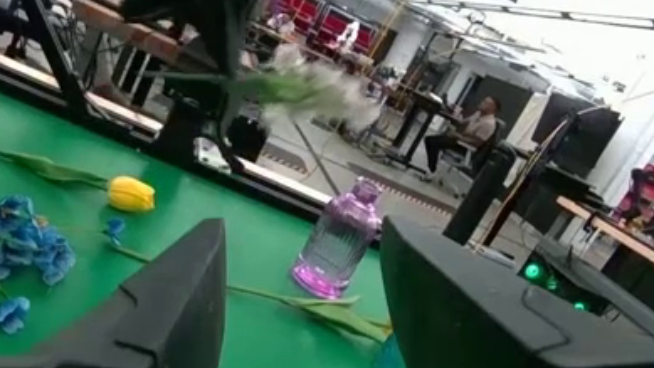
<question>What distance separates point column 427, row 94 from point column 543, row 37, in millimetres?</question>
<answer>1128 mm.</answer>
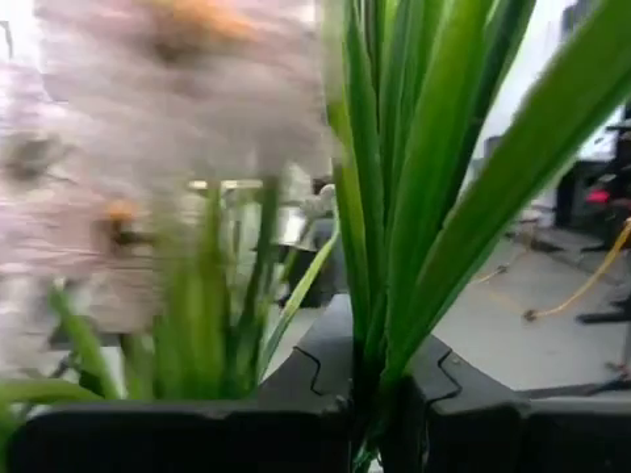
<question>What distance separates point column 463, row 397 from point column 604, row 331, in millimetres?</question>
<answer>2853 mm.</answer>
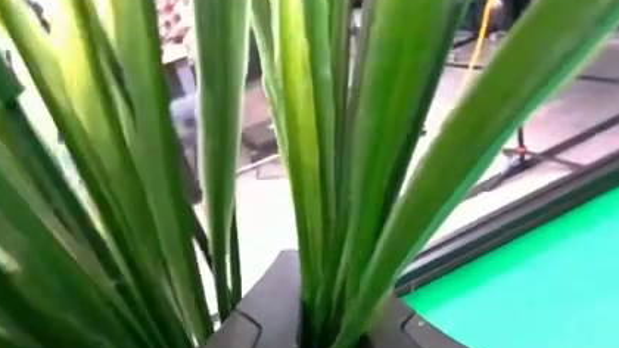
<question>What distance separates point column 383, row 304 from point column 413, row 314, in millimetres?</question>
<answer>5 mm.</answer>
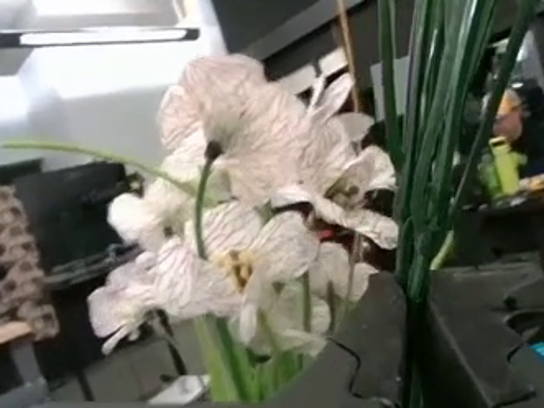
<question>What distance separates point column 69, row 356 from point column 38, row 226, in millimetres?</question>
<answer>745 mm.</answer>
